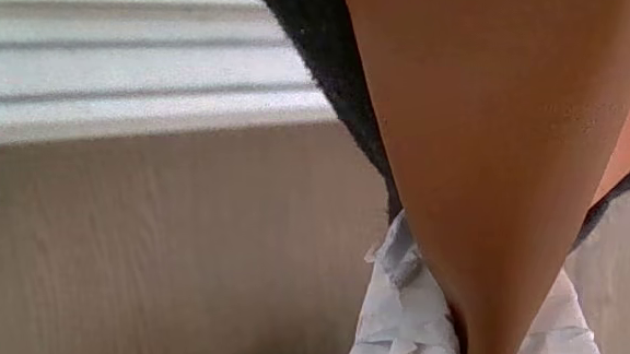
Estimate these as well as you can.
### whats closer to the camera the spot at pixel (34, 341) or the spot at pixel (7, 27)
the spot at pixel (7, 27)

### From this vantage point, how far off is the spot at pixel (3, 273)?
roughly 688 mm

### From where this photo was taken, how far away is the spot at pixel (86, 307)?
roughly 720 mm

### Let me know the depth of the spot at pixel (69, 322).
roughly 715 mm

